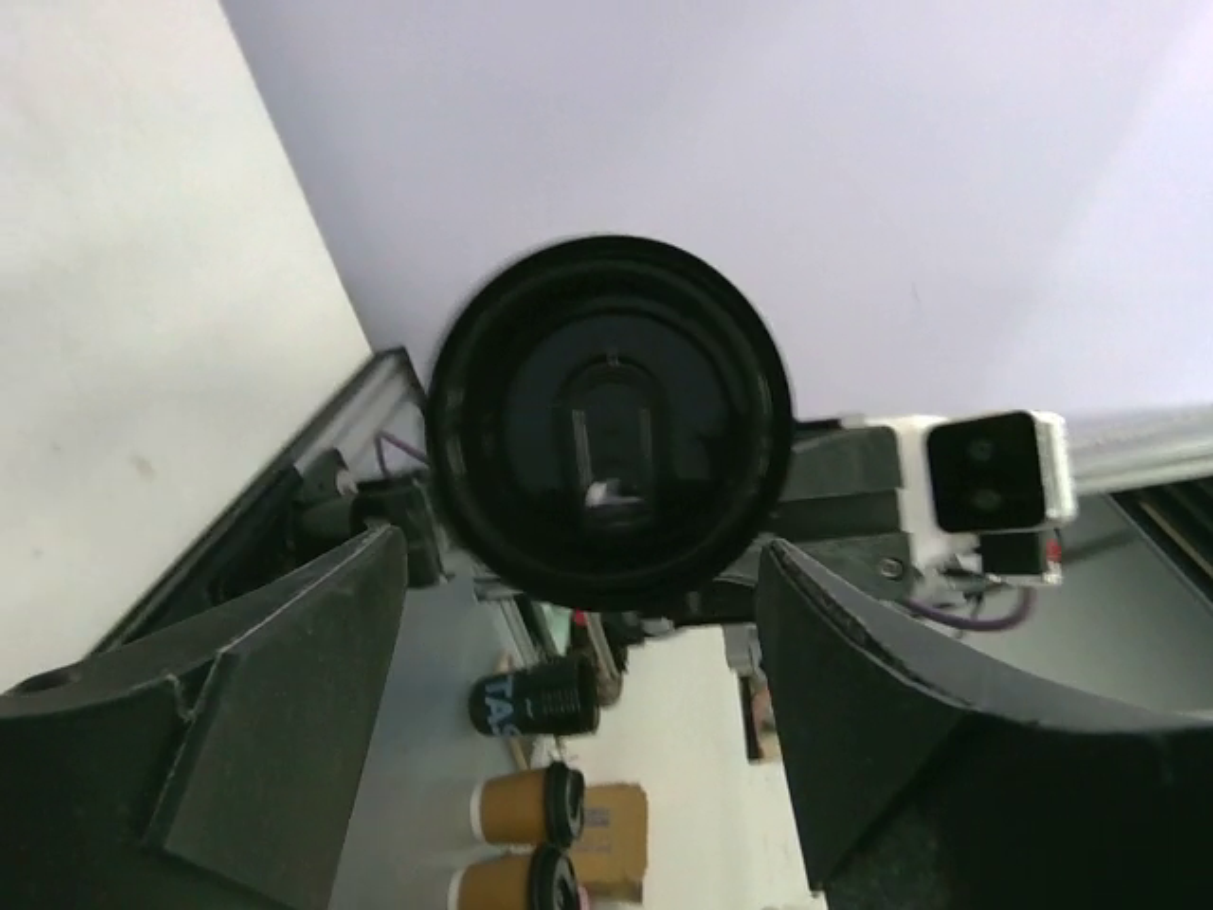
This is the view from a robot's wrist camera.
Operator: how wide is the black lid at (609, 418), more than 20 cm?
Robot: no
